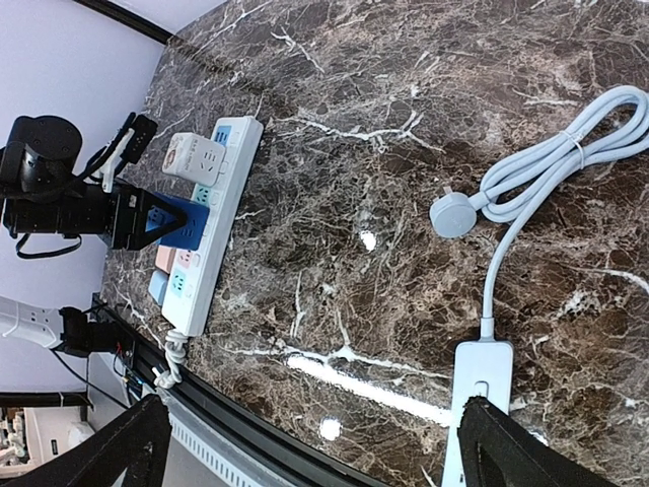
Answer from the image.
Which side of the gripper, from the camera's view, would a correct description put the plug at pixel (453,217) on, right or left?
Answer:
right
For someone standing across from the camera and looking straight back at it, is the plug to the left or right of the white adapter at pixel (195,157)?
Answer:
left
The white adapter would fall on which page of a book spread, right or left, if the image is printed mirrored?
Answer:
right
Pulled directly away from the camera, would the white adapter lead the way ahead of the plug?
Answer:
yes
